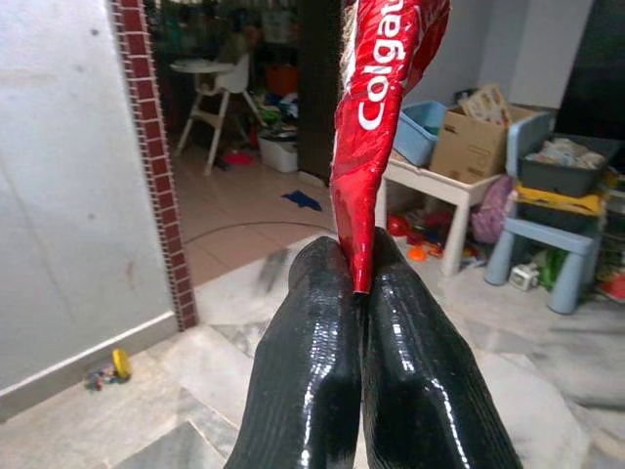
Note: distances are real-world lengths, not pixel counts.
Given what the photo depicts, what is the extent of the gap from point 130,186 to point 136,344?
501mm

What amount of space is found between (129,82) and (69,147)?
0.211m

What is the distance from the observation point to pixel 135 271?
115.1cm

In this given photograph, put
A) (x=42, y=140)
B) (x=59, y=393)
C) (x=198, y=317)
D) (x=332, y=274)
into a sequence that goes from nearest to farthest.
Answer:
(x=332, y=274)
(x=42, y=140)
(x=59, y=393)
(x=198, y=317)

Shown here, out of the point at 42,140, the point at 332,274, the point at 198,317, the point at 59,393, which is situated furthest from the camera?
the point at 198,317

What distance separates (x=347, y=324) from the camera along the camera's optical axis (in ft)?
0.207

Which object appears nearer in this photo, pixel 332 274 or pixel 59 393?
pixel 332 274

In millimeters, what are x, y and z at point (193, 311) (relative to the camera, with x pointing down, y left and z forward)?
(268, 398, 1317)

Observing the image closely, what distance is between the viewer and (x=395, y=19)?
94mm

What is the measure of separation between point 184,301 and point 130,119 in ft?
1.911

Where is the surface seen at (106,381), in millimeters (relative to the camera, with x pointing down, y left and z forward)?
(433, 593, 1130)

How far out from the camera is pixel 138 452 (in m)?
0.958

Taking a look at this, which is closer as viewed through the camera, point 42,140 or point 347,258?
point 347,258

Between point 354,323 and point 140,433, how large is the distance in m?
1.154

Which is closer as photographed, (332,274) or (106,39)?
(332,274)

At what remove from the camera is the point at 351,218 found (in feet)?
0.251

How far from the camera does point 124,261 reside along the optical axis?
1.118m

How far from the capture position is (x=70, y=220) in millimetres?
989

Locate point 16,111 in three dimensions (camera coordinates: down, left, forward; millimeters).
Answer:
(-260, 648, 857)

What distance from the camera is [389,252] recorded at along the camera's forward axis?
0.082 meters

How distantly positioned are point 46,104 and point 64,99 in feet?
0.129

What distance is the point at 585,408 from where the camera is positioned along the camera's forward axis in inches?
42.63

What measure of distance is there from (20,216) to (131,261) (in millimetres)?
295
